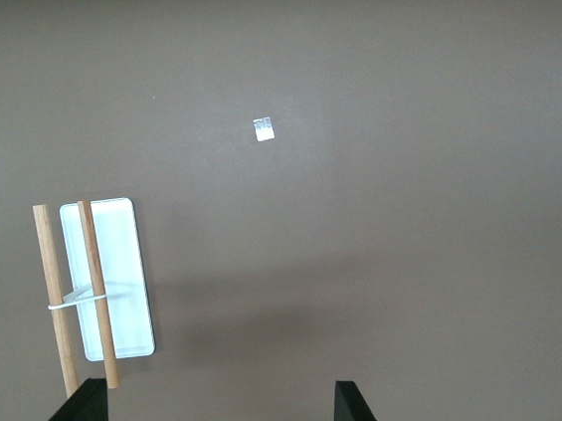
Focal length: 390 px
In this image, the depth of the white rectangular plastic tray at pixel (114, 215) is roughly 0.558 m.
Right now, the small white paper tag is 0.440 m from the gripper tips.
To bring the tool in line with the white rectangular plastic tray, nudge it left.
